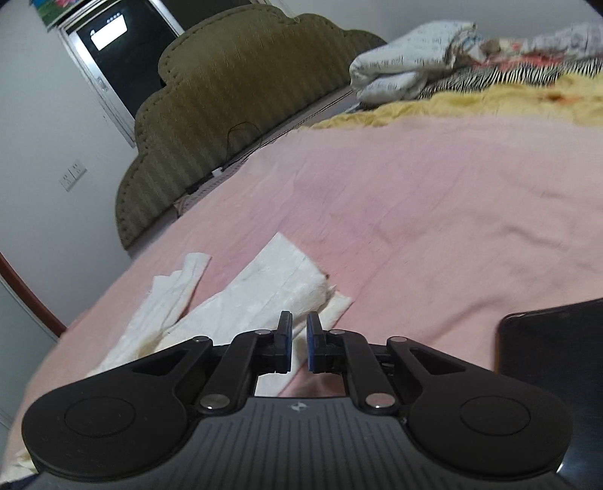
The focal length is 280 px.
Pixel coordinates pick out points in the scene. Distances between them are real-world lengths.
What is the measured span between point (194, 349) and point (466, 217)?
0.196 metres

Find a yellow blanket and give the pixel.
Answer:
[471, 102]

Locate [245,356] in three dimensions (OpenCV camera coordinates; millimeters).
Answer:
(-17, 30, 78)

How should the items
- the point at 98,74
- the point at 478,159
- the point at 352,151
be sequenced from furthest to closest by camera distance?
the point at 98,74 → the point at 352,151 → the point at 478,159

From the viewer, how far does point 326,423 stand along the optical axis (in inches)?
1.97

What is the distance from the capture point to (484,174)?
196 millimetres

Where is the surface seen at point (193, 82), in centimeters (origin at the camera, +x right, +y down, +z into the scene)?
(-56.1, -87.8, 113.9)

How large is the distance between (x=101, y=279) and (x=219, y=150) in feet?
3.323

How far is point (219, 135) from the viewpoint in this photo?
50.63 inches

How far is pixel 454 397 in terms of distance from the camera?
0.053 m

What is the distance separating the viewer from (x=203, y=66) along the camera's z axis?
1124mm

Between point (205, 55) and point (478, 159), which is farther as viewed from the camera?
point (205, 55)

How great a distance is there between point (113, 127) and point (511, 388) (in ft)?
5.472

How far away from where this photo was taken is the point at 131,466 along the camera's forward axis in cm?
3.1

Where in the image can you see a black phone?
(550, 362)

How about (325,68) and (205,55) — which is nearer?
(205,55)

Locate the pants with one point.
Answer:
(264, 287)

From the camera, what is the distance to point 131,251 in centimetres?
133.8

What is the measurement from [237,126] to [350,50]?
84.6 centimetres

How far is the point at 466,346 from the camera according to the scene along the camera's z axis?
0.409 feet
